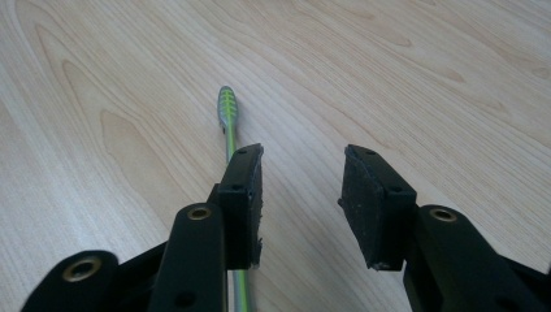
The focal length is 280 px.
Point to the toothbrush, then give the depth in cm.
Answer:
(226, 111), 17.4 cm

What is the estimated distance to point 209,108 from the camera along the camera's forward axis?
0.20 meters

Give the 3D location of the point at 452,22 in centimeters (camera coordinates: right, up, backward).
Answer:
(15.9, 11.9, -25.1)

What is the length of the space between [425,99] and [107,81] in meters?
0.23

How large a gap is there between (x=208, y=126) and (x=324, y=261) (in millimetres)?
111

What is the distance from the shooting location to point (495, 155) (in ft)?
0.63

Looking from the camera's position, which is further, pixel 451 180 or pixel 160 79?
pixel 160 79

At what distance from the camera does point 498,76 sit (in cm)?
22.4

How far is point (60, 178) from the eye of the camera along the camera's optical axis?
0.17 m

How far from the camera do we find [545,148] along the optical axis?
19.5 centimetres

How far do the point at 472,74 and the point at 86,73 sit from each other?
0.970 feet

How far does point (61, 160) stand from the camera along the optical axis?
17.3cm

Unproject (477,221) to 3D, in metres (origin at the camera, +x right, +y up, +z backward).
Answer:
(0.122, -0.040, -0.169)

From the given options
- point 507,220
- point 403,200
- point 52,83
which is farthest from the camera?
point 52,83

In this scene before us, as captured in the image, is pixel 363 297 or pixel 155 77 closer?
pixel 363 297

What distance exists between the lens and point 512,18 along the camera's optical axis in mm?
257

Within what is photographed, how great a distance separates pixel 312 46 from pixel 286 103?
62mm

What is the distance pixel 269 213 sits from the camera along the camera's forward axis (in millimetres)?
166
